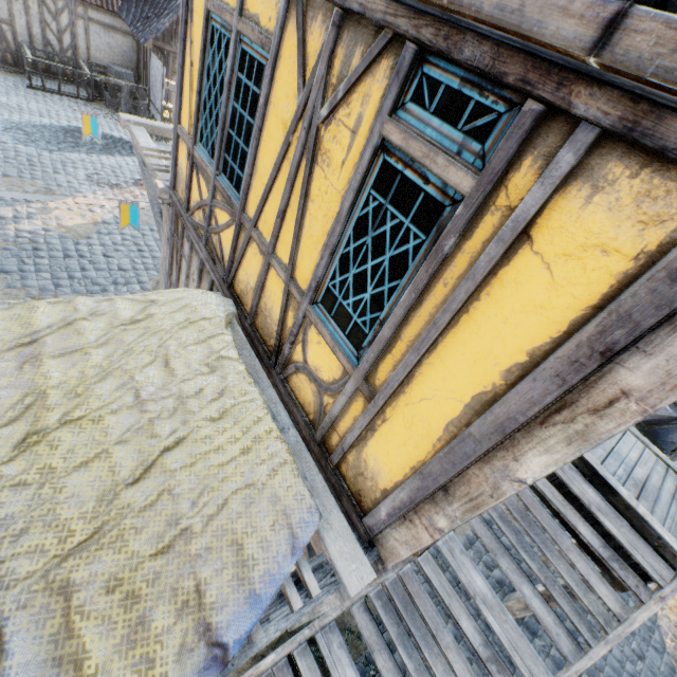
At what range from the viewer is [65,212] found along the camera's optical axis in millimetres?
8562

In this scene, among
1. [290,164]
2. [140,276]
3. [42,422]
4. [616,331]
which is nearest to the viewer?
[616,331]

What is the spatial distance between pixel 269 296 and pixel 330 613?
150 inches

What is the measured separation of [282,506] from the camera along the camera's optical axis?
2.51m

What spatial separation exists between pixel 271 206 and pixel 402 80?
63.1 inches

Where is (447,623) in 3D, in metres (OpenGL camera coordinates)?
(1.70, -4.42, -5.25)

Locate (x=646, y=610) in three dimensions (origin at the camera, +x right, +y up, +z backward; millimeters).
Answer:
(3302, -2917, -3625)

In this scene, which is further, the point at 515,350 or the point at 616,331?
the point at 515,350

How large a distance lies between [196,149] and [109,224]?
20.7 feet

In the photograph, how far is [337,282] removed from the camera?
2.53m

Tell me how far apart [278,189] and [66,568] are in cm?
295

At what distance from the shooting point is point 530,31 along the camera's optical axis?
43.8 inches

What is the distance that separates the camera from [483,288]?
1.67 metres

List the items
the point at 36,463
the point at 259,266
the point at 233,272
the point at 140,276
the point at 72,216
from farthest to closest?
the point at 72,216 > the point at 140,276 > the point at 233,272 > the point at 259,266 > the point at 36,463

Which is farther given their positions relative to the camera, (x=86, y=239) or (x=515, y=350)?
(x=86, y=239)

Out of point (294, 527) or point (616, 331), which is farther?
point (294, 527)

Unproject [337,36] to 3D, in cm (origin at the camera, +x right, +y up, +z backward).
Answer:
(0, 193, -216)

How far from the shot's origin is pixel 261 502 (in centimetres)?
246

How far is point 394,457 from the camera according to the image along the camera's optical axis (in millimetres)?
2340

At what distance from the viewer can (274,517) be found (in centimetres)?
243

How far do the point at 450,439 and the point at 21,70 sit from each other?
2046 centimetres

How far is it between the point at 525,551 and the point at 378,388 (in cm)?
343

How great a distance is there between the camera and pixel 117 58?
1453cm
